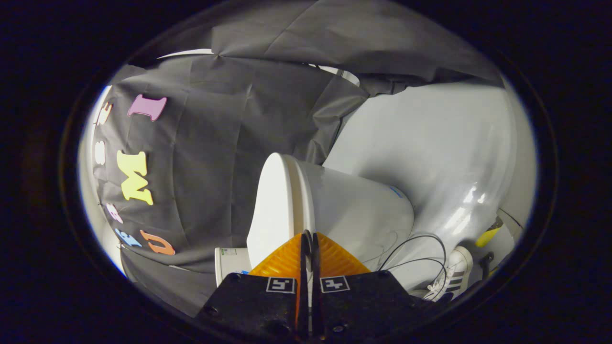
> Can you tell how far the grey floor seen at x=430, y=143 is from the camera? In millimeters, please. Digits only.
388
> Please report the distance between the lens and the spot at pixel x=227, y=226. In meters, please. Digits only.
0.963
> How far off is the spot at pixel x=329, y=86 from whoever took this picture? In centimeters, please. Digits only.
75.2
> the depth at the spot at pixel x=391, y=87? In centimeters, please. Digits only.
51.5
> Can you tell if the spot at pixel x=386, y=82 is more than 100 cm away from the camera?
No
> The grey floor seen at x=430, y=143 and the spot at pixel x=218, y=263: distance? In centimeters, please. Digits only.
90.3
